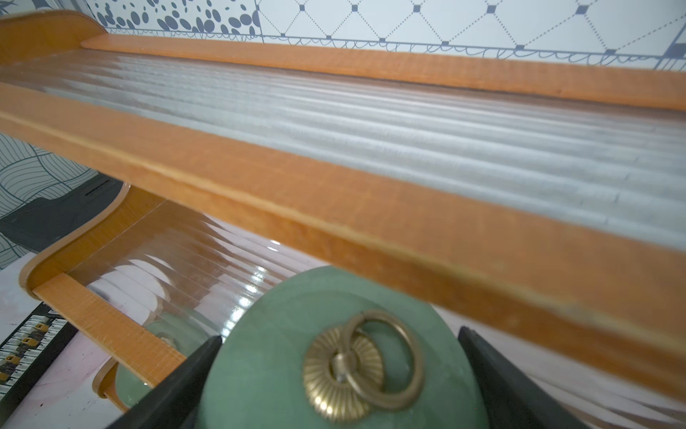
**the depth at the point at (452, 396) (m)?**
approximately 0.063 m

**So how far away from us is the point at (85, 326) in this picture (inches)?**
approximately 6.6 in

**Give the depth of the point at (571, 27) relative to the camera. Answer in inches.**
approximately 8.3 in

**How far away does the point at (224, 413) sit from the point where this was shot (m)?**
approximately 0.060 m

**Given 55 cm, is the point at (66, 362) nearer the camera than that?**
yes

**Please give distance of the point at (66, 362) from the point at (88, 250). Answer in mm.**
approximately 209 mm

